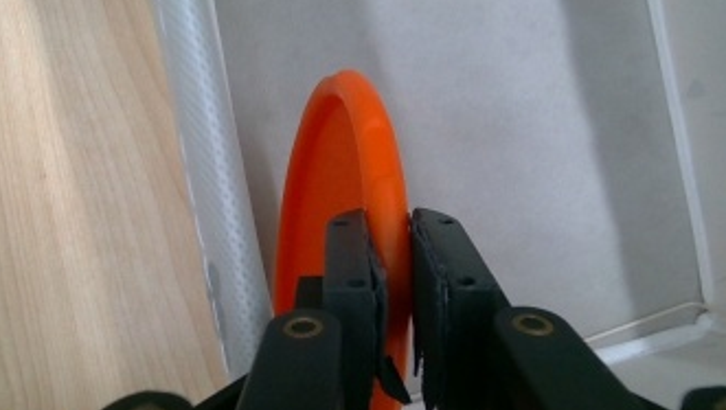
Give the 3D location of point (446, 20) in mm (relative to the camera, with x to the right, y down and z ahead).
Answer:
(48, -107, 279)

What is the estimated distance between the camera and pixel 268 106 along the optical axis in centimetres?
26.1

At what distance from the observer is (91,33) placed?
0.24 m

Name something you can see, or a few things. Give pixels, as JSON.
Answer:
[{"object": "orange plate", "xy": [323, 169]}]

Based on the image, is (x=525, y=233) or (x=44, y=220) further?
(x=525, y=233)

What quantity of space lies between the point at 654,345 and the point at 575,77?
0.17m

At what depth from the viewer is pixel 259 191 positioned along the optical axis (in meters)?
0.26

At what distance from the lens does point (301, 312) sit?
0.249ft

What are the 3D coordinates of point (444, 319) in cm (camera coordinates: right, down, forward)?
(1.3, 1.9, 7.9)

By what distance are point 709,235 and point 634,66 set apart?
0.11m

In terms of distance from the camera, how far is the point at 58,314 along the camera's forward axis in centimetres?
23.9

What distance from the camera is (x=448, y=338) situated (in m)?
0.08

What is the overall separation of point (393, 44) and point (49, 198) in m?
0.20

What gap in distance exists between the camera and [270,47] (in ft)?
0.86

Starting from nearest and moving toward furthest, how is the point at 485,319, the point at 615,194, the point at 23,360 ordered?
the point at 485,319 < the point at 23,360 < the point at 615,194

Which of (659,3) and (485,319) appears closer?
(485,319)

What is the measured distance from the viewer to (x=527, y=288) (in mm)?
283

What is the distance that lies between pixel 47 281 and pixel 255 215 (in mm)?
111
